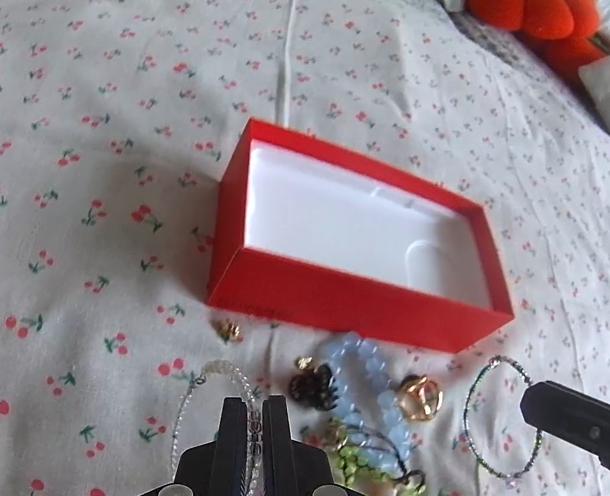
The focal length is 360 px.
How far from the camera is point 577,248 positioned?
17.55 inches

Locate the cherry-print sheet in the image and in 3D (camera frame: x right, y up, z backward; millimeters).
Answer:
[23,128], at (-179, 83, -231)

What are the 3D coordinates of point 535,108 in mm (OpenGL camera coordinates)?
(347, 213, -559)

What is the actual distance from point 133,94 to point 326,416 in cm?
25.5

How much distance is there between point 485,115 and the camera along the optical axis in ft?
1.620

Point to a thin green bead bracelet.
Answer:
[495, 417]

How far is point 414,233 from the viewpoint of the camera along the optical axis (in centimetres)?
28.1

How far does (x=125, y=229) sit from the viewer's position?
0.223m

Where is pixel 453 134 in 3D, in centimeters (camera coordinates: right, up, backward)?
(16.4, 12.6, -44.6)

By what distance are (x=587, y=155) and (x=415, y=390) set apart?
0.536 metres

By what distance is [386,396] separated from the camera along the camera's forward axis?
24.5cm

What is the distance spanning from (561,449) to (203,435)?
0.283 metres

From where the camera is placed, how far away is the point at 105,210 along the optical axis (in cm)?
22.4

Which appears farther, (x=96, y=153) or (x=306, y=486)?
(x=96, y=153)

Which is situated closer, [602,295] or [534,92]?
[602,295]

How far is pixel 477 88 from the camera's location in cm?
50.0

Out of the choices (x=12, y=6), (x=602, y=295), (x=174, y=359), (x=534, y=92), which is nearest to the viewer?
(x=174, y=359)

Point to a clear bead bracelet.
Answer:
(200,400)

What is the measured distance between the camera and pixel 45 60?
271mm

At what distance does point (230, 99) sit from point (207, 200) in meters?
0.102
